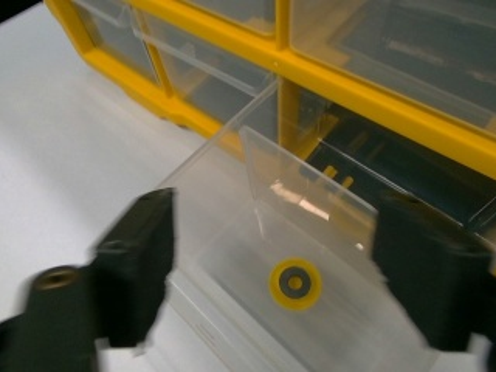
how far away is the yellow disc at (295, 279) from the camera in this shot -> 19.3 centimeters
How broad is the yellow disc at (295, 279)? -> 3.0 centimeters
